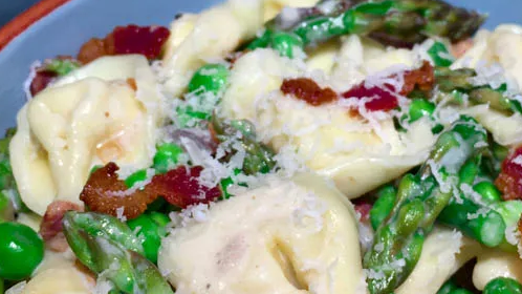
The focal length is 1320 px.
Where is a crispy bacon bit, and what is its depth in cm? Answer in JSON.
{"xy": [142, 196], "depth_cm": 24.9}
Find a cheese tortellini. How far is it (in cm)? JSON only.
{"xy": [279, 271], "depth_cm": 23.8}
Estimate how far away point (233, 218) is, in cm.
24.1
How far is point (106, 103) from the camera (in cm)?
26.4
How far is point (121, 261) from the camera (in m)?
0.237
